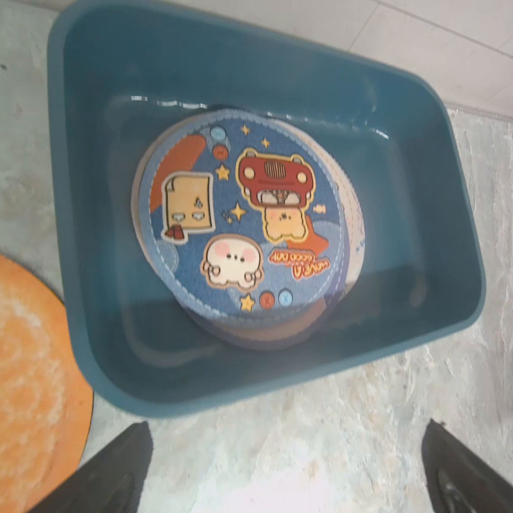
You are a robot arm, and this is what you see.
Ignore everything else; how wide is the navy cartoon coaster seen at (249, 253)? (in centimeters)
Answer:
I'd put it at 18 cm.
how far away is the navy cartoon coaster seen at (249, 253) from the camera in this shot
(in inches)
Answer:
Estimated at 9 in.
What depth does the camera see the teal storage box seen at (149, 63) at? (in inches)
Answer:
Approximately 9 in.
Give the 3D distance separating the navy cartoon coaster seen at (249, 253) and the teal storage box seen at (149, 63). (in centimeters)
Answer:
Straight line: 16 cm.
